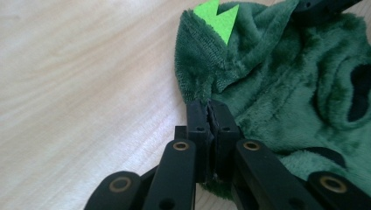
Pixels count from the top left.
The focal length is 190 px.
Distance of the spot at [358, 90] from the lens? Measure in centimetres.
Roughly 13.5 centimetres.

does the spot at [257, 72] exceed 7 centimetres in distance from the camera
yes

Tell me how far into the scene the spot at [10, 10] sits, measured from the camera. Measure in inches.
That's 6.3 inches.

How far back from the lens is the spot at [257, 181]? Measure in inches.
2.2 inches from the camera.

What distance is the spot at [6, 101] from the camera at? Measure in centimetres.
I'd estimate 13.9 centimetres.

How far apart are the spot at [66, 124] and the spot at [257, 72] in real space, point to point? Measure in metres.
About 0.139 metres, straight-line.

